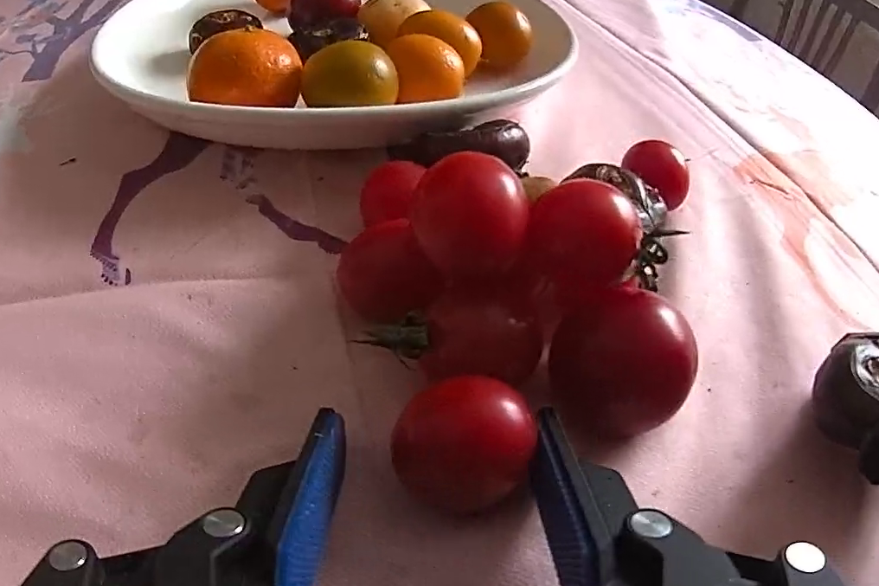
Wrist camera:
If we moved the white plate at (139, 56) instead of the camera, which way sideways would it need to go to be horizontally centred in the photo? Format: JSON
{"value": "right"}

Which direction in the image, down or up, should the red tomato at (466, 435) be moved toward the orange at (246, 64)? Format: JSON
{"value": "up"}

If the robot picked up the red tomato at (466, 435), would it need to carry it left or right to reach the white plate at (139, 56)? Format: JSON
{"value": "left"}

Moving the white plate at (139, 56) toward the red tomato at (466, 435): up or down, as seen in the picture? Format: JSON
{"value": "down"}

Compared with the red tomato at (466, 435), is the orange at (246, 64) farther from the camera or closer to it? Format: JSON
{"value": "farther"}

